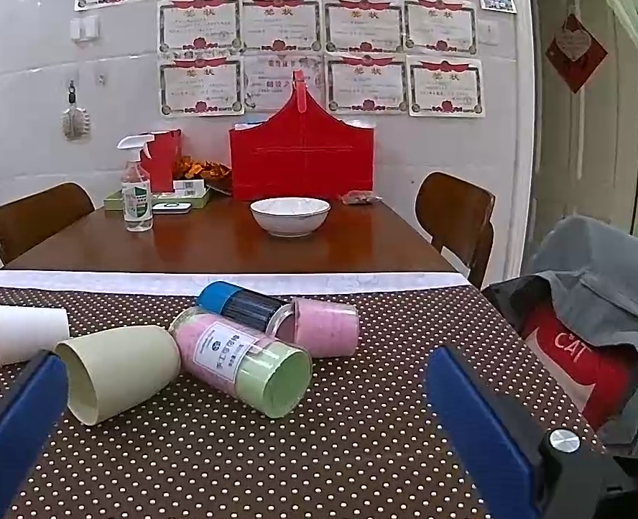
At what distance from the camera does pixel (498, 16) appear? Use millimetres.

1319 mm.

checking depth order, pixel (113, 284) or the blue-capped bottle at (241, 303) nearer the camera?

The blue-capped bottle at (241, 303).

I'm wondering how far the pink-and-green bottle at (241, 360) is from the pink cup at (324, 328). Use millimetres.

108 mm.

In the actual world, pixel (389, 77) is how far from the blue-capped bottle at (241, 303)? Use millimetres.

1151 mm.

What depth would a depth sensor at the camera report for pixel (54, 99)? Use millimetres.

1265 mm.

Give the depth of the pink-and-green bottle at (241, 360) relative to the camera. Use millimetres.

368 mm.

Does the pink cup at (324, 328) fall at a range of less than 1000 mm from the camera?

Yep.

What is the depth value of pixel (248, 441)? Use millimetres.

349 mm.

